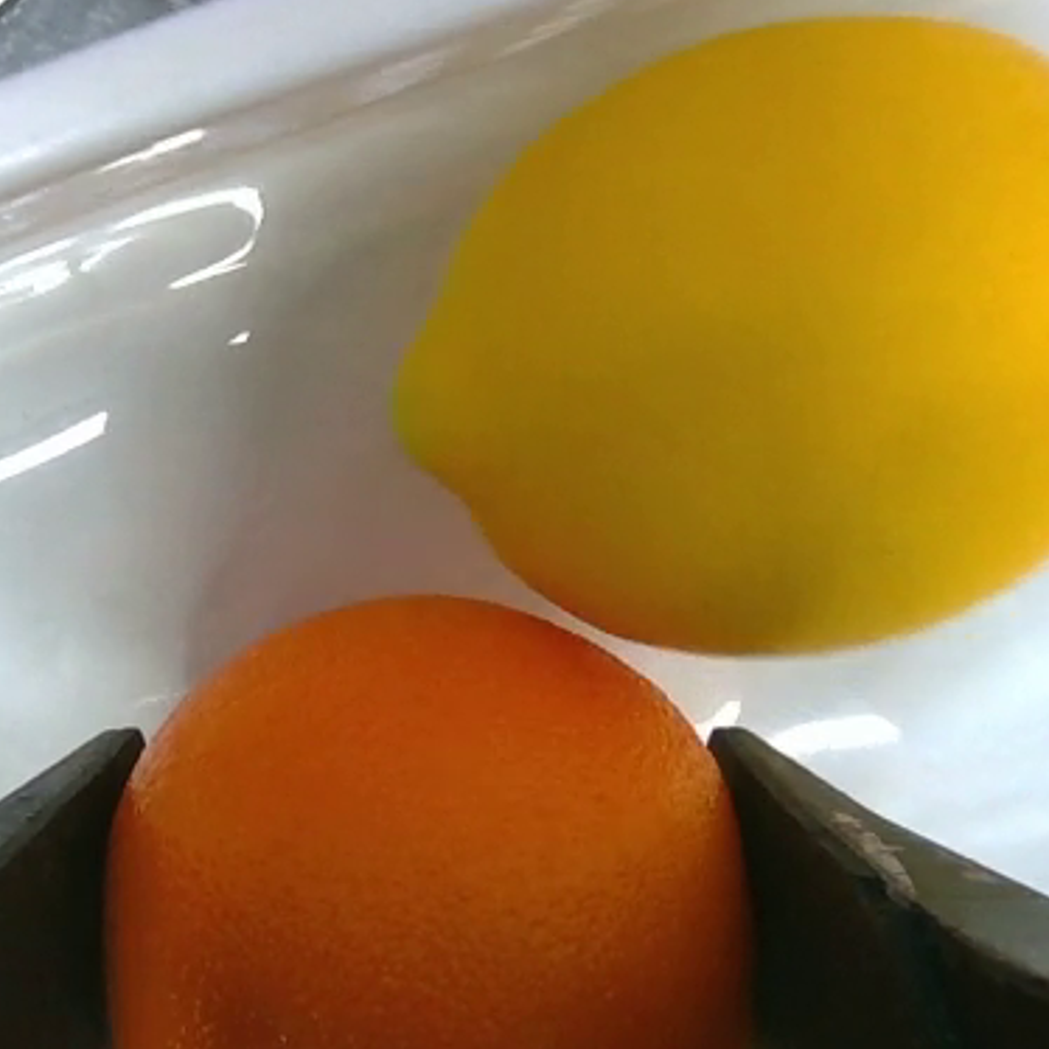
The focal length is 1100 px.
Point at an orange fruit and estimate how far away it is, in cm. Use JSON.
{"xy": [430, 977], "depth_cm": 9.8}
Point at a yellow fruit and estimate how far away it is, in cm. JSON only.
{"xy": [946, 245], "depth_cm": 10.4}
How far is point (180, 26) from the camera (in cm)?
6.2
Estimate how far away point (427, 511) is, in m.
0.160
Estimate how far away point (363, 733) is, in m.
0.108
